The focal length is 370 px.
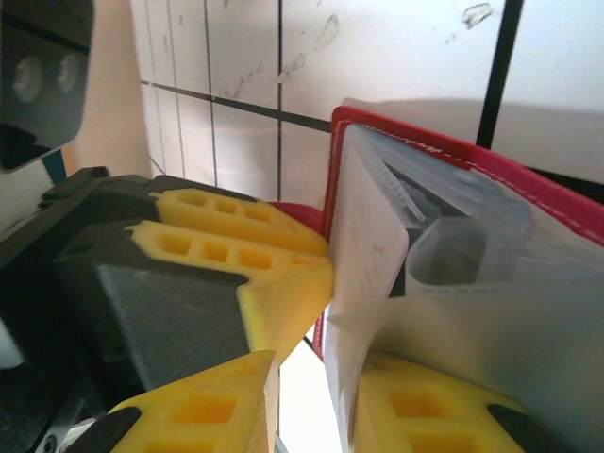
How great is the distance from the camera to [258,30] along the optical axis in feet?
0.55

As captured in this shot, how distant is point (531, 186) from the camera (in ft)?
0.23

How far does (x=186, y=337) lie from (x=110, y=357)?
0.084 ft

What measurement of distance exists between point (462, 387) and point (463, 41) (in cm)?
7.2

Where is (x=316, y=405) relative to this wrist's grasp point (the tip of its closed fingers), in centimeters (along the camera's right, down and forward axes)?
(0.5, 5.1, 8.9)

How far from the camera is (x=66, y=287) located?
9.5 cm

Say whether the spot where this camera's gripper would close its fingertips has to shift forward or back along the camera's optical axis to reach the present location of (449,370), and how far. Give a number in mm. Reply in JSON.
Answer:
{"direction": "back", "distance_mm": 21}

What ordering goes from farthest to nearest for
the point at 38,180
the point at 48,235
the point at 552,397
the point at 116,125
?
the point at 116,125 > the point at 38,180 > the point at 48,235 > the point at 552,397

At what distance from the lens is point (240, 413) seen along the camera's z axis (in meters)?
0.06

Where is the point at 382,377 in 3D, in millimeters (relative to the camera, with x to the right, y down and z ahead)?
(16, 29, 73)

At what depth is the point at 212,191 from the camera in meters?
0.14

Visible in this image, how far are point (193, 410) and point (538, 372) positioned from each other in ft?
0.20

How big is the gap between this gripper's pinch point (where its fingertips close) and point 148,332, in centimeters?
4.4

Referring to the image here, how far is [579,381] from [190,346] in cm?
8.6

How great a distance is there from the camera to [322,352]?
0.544ft

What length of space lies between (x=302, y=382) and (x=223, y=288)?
119 mm

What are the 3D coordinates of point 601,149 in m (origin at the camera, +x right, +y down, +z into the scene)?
(0.051, -0.014, 0.062)

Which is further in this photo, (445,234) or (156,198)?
(156,198)

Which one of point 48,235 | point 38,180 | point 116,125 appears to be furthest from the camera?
point 116,125

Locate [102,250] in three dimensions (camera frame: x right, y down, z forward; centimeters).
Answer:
(-5.1, 0.5, 9.6)

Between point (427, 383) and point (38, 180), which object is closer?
point (427, 383)

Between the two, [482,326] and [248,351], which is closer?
[482,326]

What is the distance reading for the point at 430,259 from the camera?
0.229ft

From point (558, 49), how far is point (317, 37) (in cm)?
8.2

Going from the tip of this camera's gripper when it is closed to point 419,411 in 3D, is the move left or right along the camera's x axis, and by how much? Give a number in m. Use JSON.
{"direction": "right", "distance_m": 0.020}

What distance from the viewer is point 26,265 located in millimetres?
89

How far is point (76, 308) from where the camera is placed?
9.8 cm
